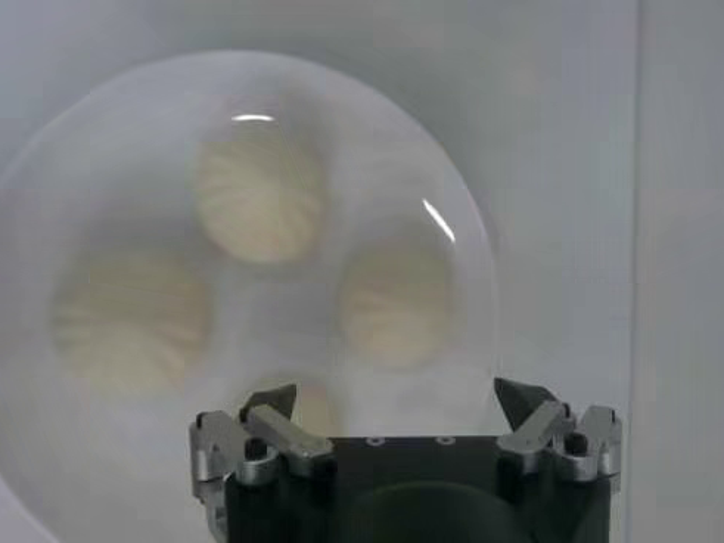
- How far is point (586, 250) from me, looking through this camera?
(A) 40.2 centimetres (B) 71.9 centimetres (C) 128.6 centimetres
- (A)
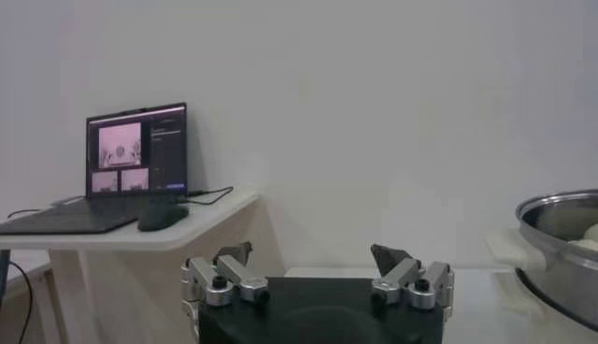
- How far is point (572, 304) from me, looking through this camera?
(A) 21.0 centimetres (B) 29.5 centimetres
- (B)
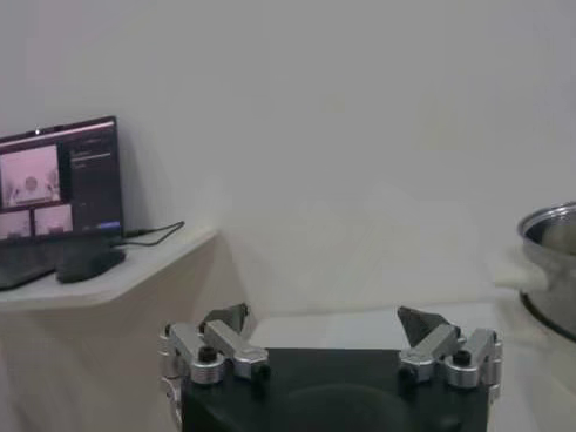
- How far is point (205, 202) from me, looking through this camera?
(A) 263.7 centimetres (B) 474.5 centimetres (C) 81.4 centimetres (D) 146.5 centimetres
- (C)
